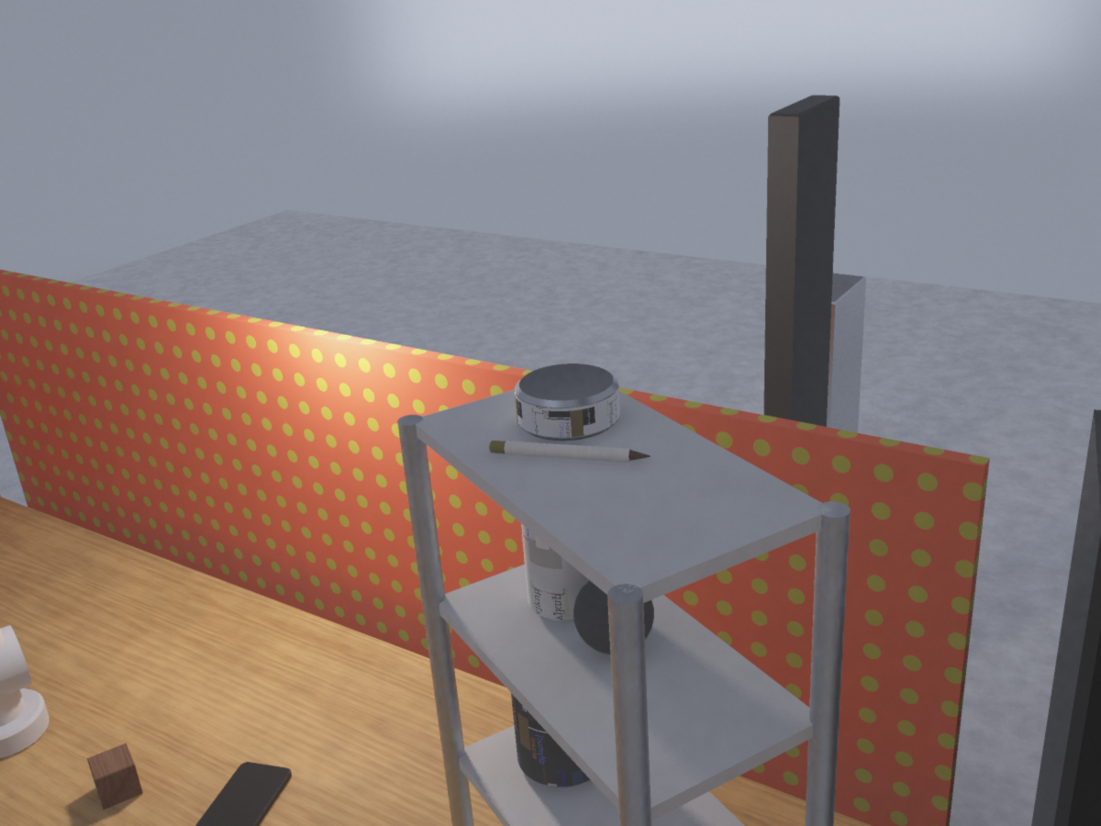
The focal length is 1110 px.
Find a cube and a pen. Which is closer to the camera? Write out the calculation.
Cube: at (115, 775), depth ≈ 130.7 cm
Pen: at (565, 451), depth ≈ 84.7 cm
Compare the depths: 84.7 < 130.7
Closer to the camera: pen
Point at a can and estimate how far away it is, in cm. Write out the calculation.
Location: (567, 401)
Opposite edges: (516, 401), (618, 401)
Size in pixels = 618 - 516 = 102 px
Actual size ≈ 8.2 cm
Distance = focal length × actual size / size in pixels = 1110 × 8.2 / 102 = 89.2 cm
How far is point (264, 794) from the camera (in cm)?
130.9
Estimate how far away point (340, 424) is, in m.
1.557
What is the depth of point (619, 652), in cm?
68.6
